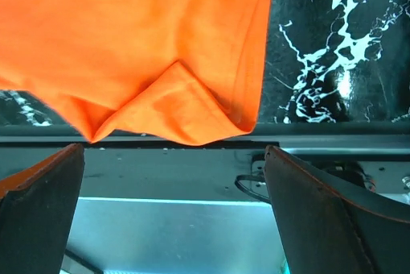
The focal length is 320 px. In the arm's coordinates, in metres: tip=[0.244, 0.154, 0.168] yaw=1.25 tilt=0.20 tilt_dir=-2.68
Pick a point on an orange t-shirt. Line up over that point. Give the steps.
Orange t-shirt: pixel (117, 21)
Going straight down, the gripper lands at: (199, 15)
Offset right in the image ≈ -0.067 m
Offset up in the image ≈ -0.004 m
Image right, in the arm's axes = (cos(yaw), sin(yaw)) = (cos(1.25), sin(1.25)) = (0.315, 0.949)
Image up, in the arm's axes = (-sin(yaw), cos(yaw)) = (-0.949, 0.315)
Move = offset right * image right + offset up * image up = -0.067 * (0.315, 0.949) + (-0.004) * (-0.949, 0.315) = (-0.017, -0.065) m
Target = tip + move = (0.244, 0.154) + (-0.017, -0.065) = (0.227, 0.089) m
Length of the move = sqrt((-0.017)^2 + (-0.065)^2) = 0.067 m
Already lined up (within 0.02 m)? 0.067 >= 0.02, so no
